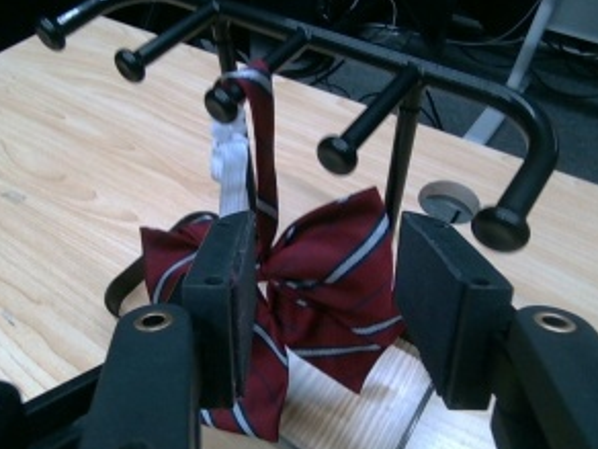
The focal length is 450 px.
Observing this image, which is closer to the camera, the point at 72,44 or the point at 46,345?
the point at 46,345

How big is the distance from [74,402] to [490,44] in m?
1.96

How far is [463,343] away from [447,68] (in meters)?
0.10

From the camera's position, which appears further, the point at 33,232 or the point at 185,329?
the point at 33,232

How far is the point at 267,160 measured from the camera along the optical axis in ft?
0.56

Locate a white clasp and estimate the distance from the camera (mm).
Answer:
[230,158], 180 mm

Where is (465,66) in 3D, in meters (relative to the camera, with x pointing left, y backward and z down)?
(-0.619, -1.669, -0.584)

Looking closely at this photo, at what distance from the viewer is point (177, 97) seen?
46.9 cm

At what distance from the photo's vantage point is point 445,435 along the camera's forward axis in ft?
0.82

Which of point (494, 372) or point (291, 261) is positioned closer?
point (494, 372)

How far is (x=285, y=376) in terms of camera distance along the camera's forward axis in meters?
0.22

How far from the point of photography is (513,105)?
0.443ft

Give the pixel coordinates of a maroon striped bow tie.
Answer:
[336, 286]

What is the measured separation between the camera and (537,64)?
169.1 cm

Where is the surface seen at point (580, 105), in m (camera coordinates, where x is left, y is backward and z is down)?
(-0.955, -1.527, -0.403)

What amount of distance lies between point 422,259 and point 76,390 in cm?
6.6

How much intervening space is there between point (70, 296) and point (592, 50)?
197.0cm

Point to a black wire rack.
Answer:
[472, 78]

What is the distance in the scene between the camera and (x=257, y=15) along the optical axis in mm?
175

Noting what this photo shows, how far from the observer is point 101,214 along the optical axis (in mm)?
363
